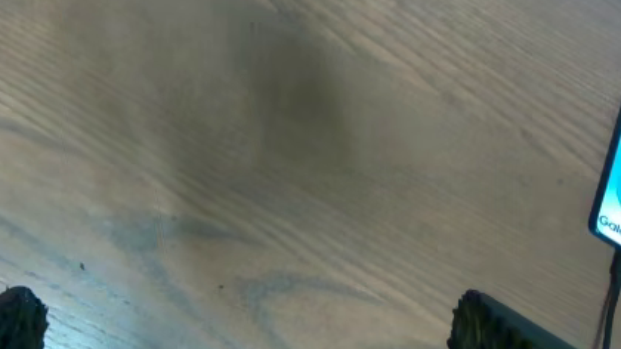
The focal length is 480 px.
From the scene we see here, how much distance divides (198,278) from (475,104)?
279 millimetres

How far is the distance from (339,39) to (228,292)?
22.6cm

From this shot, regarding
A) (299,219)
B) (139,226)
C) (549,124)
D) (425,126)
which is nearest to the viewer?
(139,226)

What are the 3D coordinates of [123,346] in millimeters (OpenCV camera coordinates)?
(-124, 114, 309)

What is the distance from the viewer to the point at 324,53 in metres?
0.403

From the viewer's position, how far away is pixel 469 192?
416 millimetres

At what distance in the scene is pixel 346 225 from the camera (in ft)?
1.235

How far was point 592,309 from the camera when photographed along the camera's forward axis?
427mm

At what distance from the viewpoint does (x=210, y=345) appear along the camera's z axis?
1.073 feet

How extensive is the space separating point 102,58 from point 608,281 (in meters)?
0.452

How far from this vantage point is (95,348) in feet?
0.997

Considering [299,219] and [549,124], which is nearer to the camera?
[299,219]

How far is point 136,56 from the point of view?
0.351 m

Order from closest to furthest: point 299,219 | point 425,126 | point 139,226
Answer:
1. point 139,226
2. point 299,219
3. point 425,126

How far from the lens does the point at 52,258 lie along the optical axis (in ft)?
1.002

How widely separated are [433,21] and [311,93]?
0.473ft

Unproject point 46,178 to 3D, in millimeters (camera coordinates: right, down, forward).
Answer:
(-183, 3, 314)

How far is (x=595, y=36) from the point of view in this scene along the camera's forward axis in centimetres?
50.1

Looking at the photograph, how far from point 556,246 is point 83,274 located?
37.6 centimetres

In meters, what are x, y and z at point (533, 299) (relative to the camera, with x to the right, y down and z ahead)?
(0.176, 0.099, 0.413)

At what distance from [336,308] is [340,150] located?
0.120 metres

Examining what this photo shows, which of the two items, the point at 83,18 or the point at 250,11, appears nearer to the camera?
the point at 83,18

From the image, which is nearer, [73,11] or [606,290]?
[73,11]
